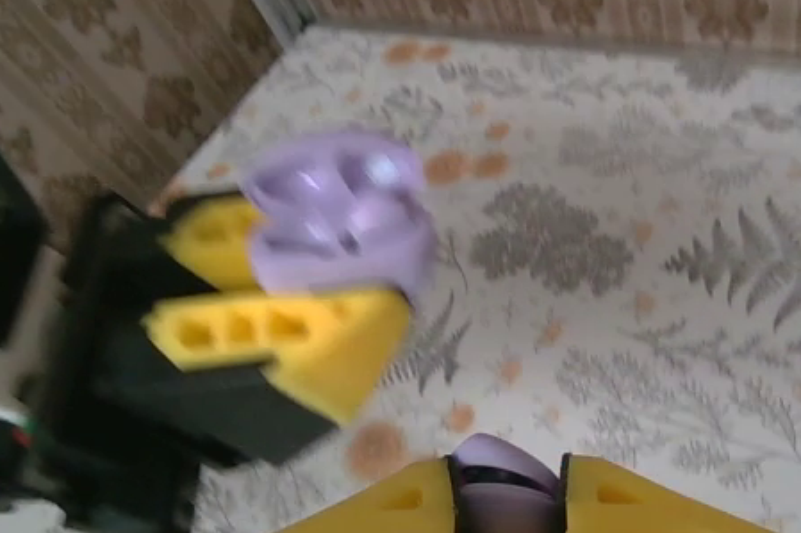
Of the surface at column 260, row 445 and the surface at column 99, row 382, the surface at column 260, row 445 is lower.
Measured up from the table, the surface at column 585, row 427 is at 0.0 inches.
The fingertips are 11.6 inches off the table.
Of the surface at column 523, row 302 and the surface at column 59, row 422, the surface at column 59, row 422 is higher.
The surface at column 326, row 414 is 9.0 inches above the table.
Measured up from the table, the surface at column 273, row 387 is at 9.8 inches.
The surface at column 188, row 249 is 10.2 inches above the table.
